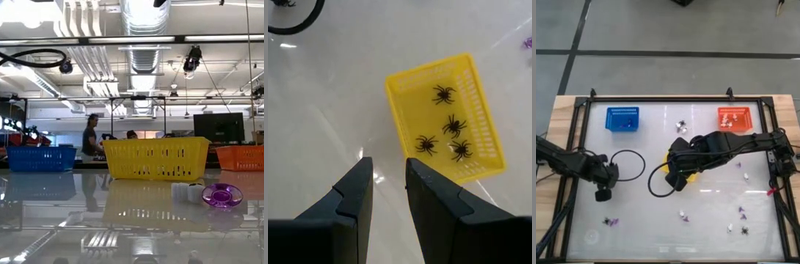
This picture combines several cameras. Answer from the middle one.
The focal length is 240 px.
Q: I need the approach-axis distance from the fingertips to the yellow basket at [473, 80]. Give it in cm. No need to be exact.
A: 21 centimetres
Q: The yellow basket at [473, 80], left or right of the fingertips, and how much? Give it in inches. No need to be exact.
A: right 5 inches
